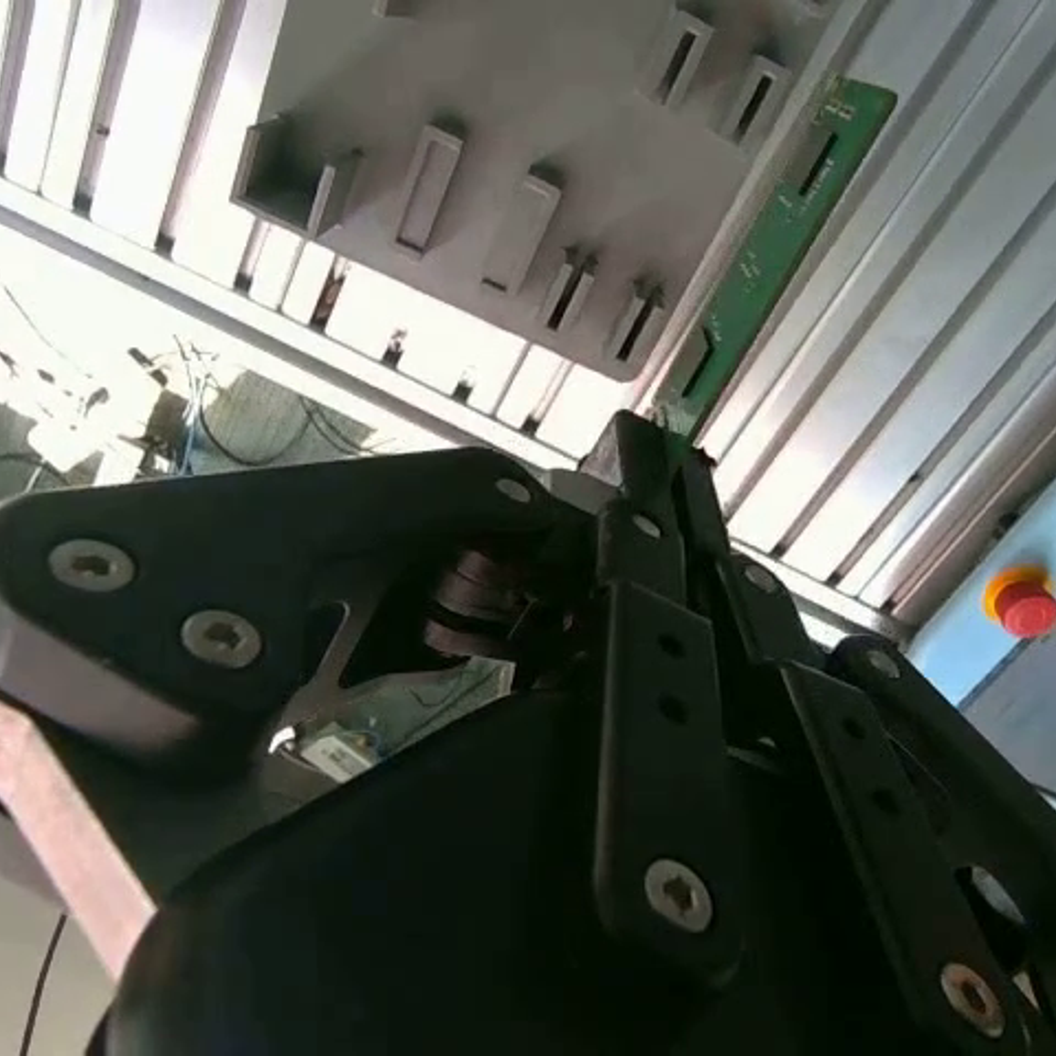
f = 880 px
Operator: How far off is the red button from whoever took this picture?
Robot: ~444 mm
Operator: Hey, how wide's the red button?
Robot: ~31 mm
